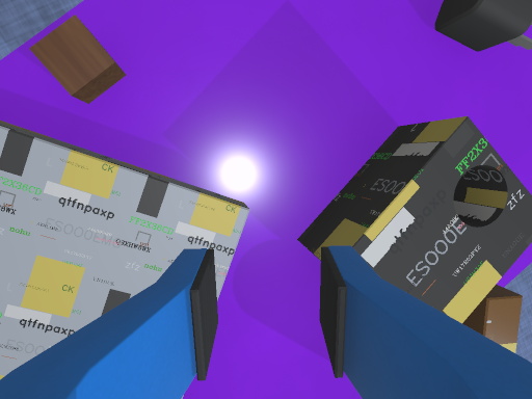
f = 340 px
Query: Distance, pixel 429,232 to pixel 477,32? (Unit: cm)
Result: 11.7 centimeters.
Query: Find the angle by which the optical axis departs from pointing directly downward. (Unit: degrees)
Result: 13°.
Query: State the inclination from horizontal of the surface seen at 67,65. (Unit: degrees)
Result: 0°.
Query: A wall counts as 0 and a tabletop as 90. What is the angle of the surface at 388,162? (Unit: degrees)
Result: 0°.
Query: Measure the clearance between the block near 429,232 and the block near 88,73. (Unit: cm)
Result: 12.7 centimeters.
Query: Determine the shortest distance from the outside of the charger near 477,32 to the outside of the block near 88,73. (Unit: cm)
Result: 17.3 centimeters.
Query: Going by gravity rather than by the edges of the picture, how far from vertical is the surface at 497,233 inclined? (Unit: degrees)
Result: 90°.
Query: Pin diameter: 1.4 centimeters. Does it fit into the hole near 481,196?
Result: Yes.
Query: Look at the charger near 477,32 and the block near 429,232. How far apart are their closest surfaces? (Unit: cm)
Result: 5.7 centimeters.
